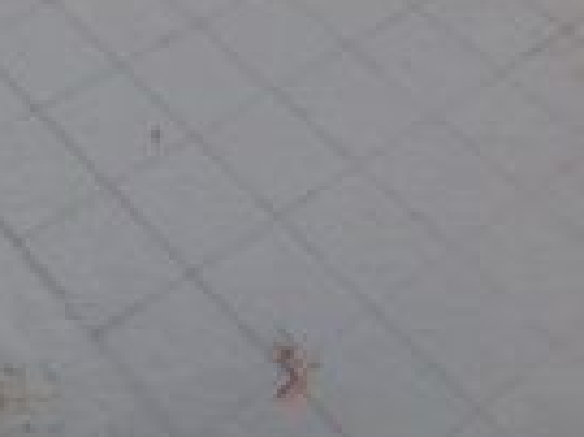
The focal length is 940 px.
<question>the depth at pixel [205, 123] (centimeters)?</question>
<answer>18.2 cm or so.</answer>
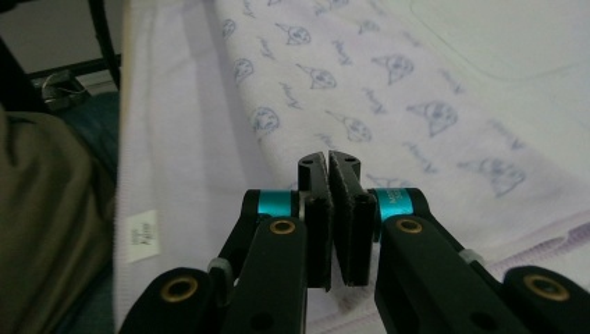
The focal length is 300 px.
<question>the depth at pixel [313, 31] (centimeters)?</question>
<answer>26.0 cm or so.</answer>
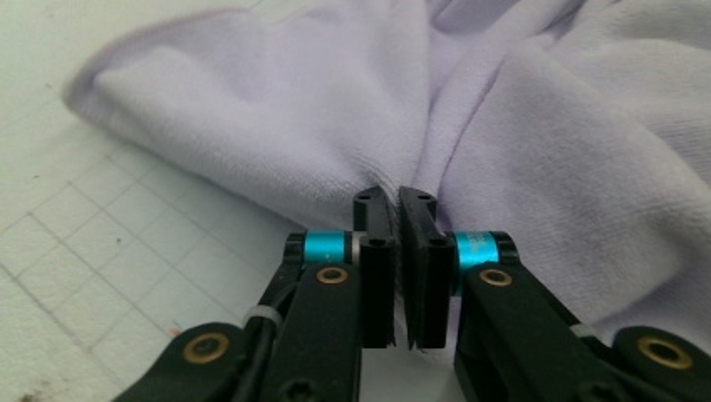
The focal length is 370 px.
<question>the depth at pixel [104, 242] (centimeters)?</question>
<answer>15.6 cm or so.</answer>
